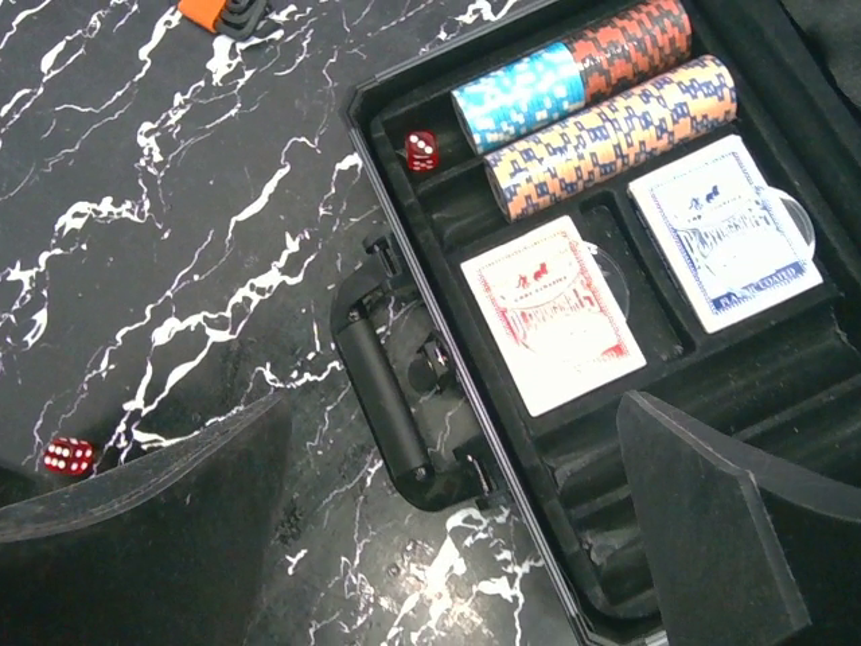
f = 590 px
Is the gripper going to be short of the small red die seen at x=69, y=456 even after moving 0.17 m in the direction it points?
no
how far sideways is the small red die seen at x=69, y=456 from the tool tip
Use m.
left: 0.225 m
